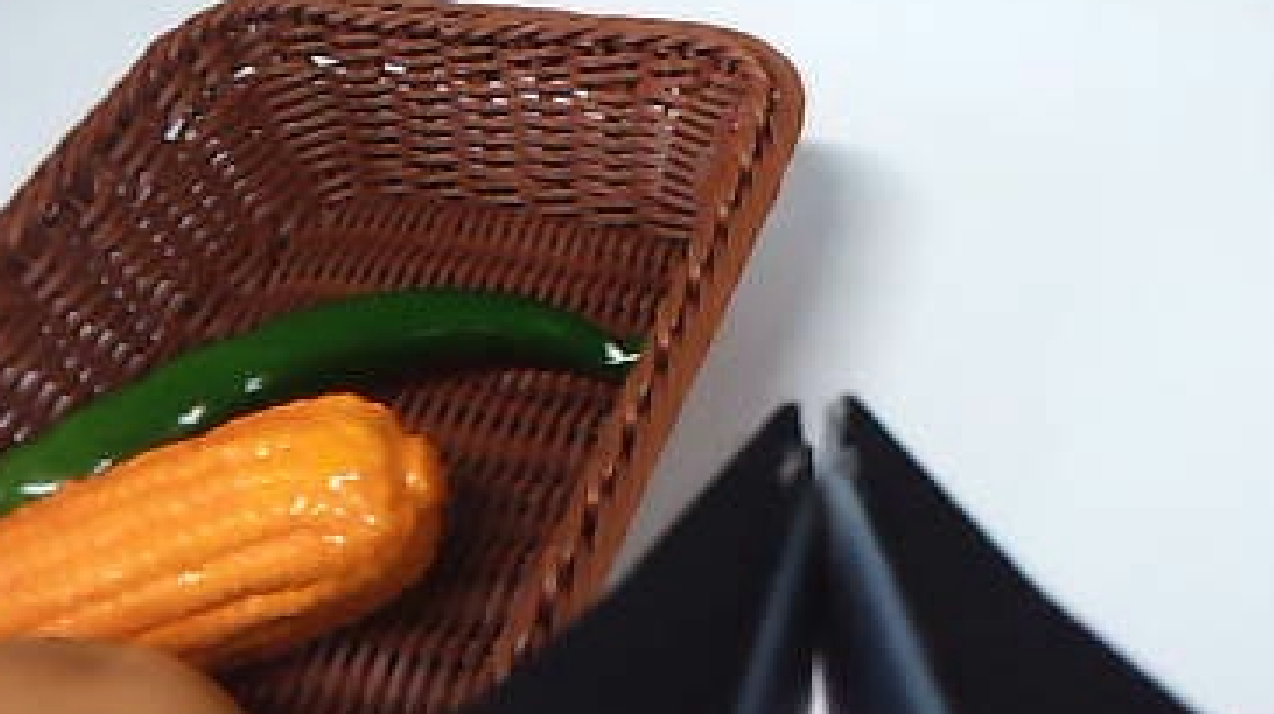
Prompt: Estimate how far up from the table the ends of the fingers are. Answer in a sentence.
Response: The drop is 22.2cm.

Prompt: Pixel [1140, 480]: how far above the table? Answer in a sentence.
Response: It's 0.0cm up.

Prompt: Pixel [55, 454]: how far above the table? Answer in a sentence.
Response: Its height is 4.8cm.

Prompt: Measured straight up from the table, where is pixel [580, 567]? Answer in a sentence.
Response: Its height is 6.5cm.

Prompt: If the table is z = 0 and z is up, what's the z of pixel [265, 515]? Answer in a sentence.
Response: Its height is 6.0cm.

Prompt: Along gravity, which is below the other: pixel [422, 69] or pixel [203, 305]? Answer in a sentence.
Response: Pixel [203, 305] is lower.

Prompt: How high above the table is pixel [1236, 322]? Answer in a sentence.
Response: Its height is 0.0cm.

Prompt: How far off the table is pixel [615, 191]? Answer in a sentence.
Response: Its height is 2.3cm.

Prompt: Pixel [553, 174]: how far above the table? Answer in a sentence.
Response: It's 2.6cm up.

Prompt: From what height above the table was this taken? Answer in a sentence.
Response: It's 32.6cm up.

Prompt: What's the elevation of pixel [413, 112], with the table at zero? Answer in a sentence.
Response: Its height is 3.8cm.

